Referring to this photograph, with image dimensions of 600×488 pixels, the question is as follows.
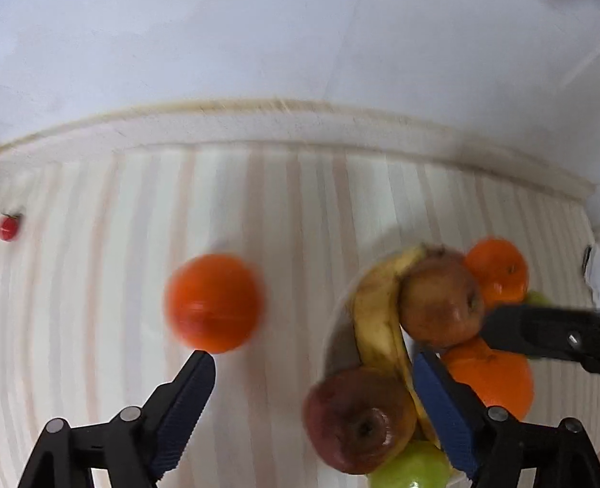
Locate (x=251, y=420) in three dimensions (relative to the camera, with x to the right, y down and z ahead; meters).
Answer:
(-0.038, 0.131, 0.189)

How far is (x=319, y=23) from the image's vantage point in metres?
0.168

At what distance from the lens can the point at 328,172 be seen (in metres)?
0.277

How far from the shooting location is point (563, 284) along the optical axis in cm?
29.1

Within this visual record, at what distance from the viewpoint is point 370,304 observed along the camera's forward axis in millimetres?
186

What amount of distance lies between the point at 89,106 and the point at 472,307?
1.159 ft

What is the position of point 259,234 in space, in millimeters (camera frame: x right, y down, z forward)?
(-34, -8, 244)

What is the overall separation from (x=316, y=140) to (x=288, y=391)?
0.229 m

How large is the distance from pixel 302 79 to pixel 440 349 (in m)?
0.235

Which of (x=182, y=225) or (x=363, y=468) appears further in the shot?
(x=182, y=225)

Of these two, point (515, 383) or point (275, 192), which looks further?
point (275, 192)

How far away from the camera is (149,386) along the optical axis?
0.607 ft

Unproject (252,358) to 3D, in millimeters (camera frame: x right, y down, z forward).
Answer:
(-36, 85, 207)

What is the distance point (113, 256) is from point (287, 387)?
0.181m

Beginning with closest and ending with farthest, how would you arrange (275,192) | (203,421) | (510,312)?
(510,312), (203,421), (275,192)

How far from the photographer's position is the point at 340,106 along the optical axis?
25.3cm

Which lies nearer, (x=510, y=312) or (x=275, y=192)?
(x=510, y=312)

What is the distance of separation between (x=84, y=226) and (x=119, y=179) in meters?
0.057

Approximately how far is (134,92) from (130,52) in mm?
44

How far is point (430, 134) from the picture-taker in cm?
27.1

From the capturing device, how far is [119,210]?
0.231m

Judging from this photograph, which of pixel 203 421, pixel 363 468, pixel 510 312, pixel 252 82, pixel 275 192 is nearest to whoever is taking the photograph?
pixel 510 312

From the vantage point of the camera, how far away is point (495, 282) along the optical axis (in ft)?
0.600
